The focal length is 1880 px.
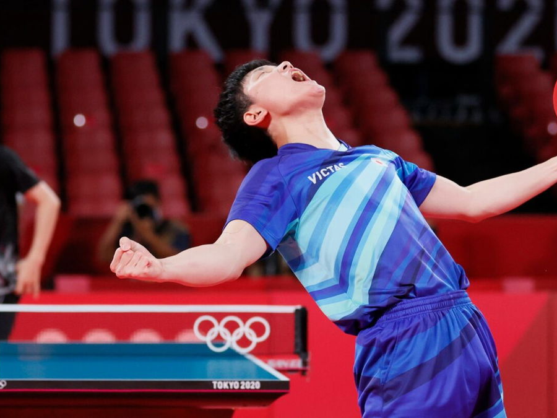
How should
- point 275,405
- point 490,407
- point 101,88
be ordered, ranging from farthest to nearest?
1. point 101,88
2. point 275,405
3. point 490,407

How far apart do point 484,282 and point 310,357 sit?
10.9ft

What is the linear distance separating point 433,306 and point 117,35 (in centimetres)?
1764

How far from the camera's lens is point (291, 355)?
7.24m

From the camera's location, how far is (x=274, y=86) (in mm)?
4938

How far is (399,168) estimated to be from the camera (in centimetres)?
498

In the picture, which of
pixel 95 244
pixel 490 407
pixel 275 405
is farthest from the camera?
pixel 95 244

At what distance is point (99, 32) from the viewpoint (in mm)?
21811

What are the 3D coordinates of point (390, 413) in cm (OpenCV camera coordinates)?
(26, 48, 439)

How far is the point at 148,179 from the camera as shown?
13.3 m

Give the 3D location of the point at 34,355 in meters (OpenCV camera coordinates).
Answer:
(-0.80, 0.48, 6.14)

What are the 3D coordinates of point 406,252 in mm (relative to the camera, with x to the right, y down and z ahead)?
(308, 105, 4506)

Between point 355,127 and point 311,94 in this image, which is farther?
point 355,127

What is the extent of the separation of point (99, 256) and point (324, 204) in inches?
352

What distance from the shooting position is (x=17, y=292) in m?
7.98

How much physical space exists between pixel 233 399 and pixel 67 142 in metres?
13.1

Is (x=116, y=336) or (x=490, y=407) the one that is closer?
(x=490, y=407)

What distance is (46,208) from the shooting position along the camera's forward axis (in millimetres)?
8234

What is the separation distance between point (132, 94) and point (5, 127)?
75.4 inches

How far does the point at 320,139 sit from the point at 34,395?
0.99 metres

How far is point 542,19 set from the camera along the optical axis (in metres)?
22.7

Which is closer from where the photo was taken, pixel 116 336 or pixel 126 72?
pixel 116 336

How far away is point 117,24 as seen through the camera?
2177cm
